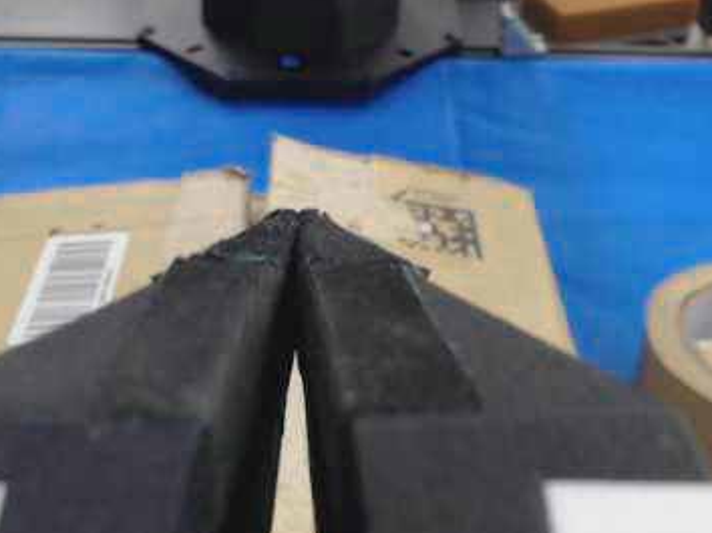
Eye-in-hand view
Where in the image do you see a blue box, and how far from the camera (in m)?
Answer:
I can't see the blue box here.
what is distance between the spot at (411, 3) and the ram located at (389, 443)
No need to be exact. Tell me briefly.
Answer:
I'd need a view that shows the ram, and this one doesn't.
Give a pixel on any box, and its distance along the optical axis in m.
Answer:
(69, 260), 0.44 metres
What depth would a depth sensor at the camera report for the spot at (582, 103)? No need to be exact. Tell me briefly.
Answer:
The camera sees the spot at (582, 103) at a depth of 0.75 metres.
